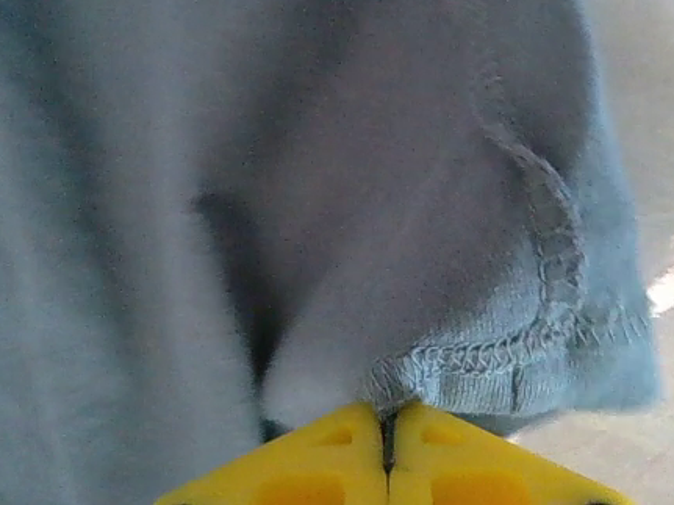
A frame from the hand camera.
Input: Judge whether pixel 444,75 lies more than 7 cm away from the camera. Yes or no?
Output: Yes.
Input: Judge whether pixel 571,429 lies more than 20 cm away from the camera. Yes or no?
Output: No.
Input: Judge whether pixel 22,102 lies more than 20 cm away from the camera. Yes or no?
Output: No.
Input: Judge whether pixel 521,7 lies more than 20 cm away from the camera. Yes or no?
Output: No.
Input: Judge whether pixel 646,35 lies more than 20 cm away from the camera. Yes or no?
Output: No.
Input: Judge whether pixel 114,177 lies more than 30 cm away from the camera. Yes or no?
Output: No.
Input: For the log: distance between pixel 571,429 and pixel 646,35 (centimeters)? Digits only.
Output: 9.0
